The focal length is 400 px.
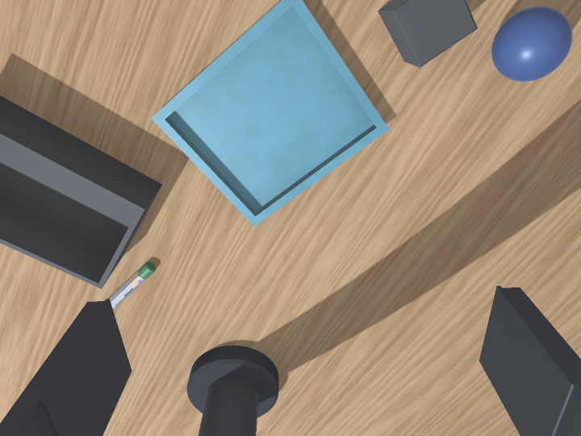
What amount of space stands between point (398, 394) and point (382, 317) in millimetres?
109

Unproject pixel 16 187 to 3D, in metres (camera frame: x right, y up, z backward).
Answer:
(-0.209, 0.023, -0.303)

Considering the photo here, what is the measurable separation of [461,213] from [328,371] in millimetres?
205

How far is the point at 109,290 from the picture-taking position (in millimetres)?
352

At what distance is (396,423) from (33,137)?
0.442 meters

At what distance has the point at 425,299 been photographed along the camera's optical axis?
36.3 cm

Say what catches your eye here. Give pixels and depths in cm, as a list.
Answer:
- ball (532,44): 22.8 cm
- tray (272,113): 28.0 cm
- pencil (132,284): 33.8 cm
- block (426,27): 22.6 cm

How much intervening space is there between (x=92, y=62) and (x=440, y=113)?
0.798ft

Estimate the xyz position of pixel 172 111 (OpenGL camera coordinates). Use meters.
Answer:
(-0.080, 0.073, -0.269)

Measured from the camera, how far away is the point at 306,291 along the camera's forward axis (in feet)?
1.170

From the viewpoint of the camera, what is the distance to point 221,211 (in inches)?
12.53

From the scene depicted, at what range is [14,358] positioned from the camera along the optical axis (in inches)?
15.24

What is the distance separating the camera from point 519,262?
1.134 ft

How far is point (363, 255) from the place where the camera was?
1.115ft

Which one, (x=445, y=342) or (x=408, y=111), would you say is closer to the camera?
(x=408, y=111)

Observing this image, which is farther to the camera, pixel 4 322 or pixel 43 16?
pixel 4 322

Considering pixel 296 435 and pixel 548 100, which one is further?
pixel 296 435

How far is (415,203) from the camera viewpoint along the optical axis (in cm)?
31.8
